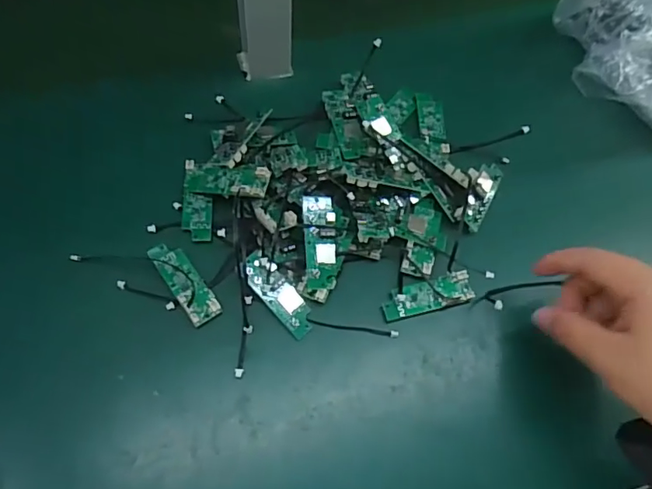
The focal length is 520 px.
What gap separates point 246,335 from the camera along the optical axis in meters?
0.37

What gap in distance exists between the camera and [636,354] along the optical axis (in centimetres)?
29.5

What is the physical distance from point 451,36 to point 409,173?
203mm

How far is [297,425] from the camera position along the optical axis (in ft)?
1.16

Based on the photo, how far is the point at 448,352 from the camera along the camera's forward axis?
0.38m

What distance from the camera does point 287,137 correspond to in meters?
0.45

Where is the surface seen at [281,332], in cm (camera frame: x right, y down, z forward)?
(-3.2, 6.3, 37.4)

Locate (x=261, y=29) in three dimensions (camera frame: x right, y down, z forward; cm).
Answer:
(-5.5, -18.3, 44.4)

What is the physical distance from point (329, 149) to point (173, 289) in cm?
17.0

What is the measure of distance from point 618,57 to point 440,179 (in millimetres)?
210

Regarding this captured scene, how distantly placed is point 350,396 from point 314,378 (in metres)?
0.03

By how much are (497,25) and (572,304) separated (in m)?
0.32

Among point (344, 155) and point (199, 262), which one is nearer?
point (199, 262)

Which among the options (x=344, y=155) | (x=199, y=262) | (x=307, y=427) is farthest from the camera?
(x=344, y=155)

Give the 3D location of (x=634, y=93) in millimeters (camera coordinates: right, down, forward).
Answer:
(277, -136, 472)

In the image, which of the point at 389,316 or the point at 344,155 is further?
the point at 344,155

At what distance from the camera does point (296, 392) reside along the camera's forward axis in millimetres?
361

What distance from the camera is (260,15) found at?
43.6cm

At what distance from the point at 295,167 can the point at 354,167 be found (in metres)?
0.05

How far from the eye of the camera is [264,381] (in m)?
0.36

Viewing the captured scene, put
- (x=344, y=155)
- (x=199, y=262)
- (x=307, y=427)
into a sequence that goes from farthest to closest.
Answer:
(x=344, y=155)
(x=199, y=262)
(x=307, y=427)

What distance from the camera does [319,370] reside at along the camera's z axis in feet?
1.21

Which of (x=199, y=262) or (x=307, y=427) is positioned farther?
(x=199, y=262)
